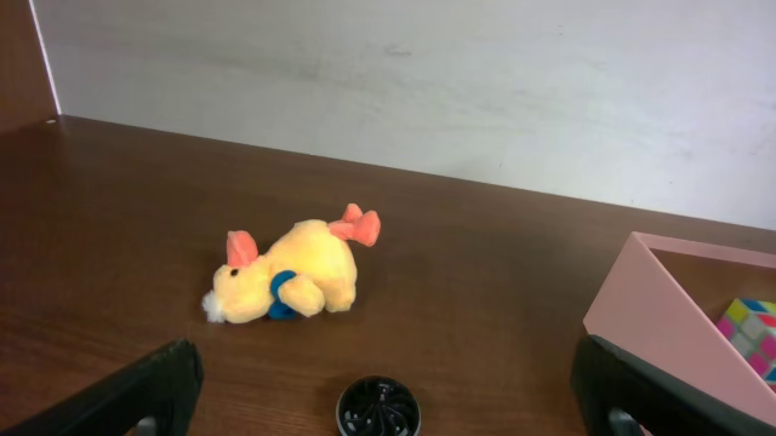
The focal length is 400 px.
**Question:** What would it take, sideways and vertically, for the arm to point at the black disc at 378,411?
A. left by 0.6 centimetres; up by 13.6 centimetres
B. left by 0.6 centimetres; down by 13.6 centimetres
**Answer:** B

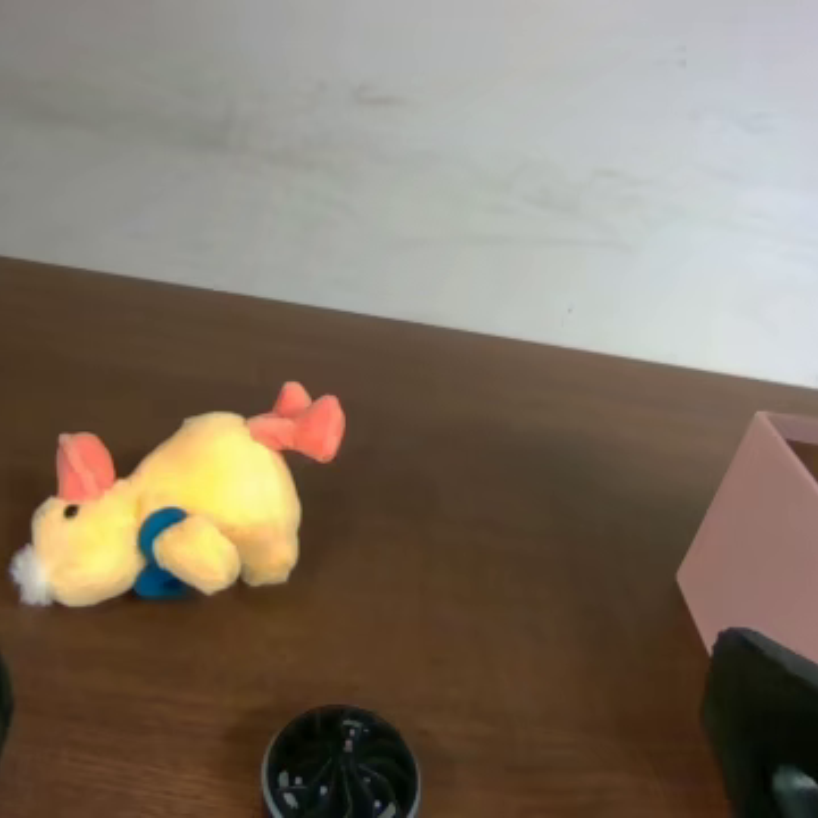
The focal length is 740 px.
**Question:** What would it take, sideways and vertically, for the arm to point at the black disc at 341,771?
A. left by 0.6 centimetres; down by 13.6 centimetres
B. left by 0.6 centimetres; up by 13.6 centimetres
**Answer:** A

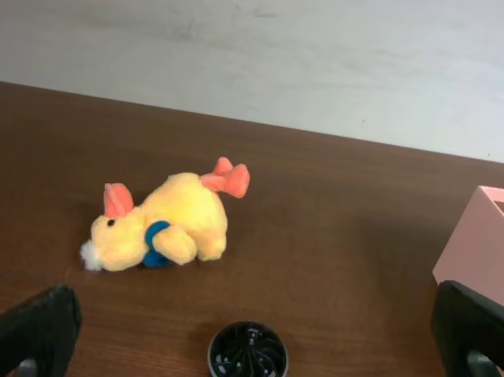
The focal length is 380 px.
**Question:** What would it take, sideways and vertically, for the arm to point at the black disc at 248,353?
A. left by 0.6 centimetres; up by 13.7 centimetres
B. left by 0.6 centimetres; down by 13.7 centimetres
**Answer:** B

